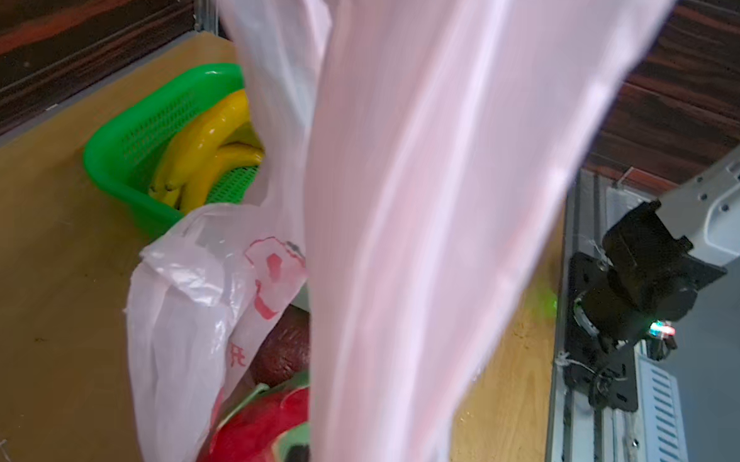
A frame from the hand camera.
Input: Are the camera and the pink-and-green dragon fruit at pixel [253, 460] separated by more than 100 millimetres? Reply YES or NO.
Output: YES
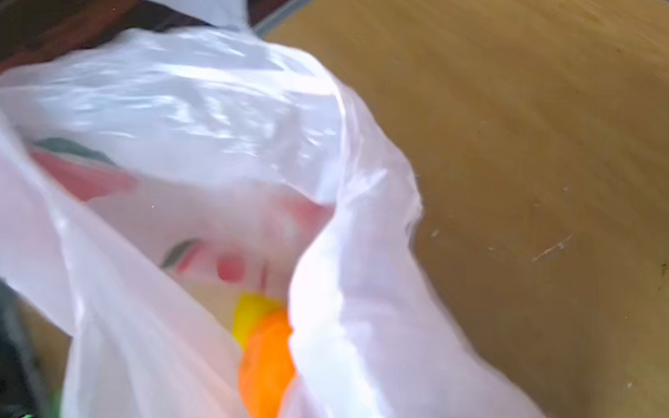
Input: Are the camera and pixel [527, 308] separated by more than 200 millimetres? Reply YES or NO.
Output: YES
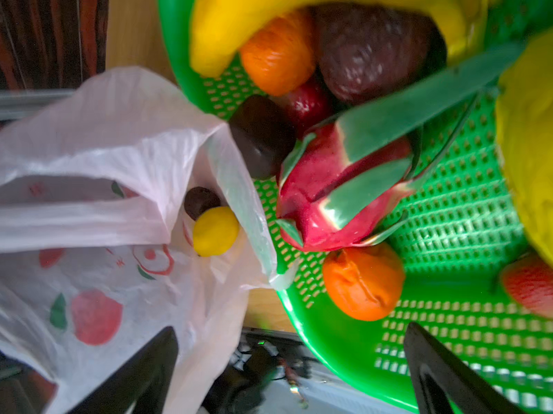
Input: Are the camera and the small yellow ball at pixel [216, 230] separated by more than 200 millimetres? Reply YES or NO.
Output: YES
